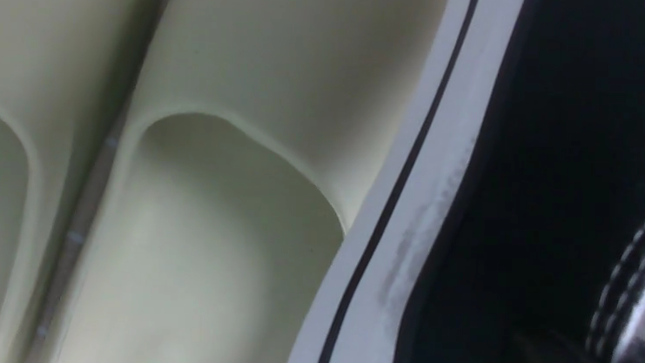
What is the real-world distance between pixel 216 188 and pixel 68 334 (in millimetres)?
74

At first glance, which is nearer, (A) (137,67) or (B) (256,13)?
(B) (256,13)

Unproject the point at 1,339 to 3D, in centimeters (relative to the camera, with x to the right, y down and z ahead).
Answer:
(-11.1, 5.5, 26.5)

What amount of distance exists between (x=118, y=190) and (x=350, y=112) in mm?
79

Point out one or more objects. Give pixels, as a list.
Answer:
- sneaker [590, 131]

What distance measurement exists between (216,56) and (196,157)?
64 millimetres

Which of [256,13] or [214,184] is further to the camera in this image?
[214,184]

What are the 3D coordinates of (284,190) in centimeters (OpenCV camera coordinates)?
(-1.4, 0.3, 29.1)

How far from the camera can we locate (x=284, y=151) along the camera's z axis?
0.223 meters

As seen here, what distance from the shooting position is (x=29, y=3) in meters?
0.227

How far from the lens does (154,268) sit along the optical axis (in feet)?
0.929

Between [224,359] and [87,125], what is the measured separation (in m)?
0.101

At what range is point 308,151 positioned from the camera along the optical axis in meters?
0.226

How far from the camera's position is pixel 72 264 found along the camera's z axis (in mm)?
297

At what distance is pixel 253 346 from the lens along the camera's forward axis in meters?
0.289

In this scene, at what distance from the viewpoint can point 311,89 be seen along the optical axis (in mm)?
231

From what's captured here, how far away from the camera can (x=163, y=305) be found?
0.940 feet

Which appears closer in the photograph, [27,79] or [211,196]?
[27,79]
